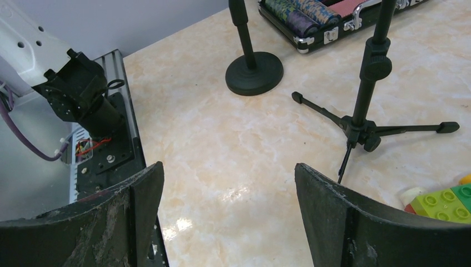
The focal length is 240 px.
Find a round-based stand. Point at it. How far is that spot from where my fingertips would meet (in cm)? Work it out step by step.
Where the fingertips would meet: pixel (229, 168), depth ≈ 14.9 cm
Round-based stand: pixel (249, 82), depth ≈ 42.9 cm
Forward = object depth - fingertip depth = 42.9 - 14.9 = 28.0 cm
Right of the fingertips ≈ 2.9 cm
Down from the fingertips ≈ -11.5 cm
Straight-line distance = √(forward² + right² + down²) = √(28.0² + 2.9² + (-11.5)²) = 30.4 cm
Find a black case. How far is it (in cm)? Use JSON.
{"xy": [359, 20], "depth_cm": 42.5}
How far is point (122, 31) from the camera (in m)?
0.64
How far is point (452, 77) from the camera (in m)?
0.35
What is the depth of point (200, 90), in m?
0.47
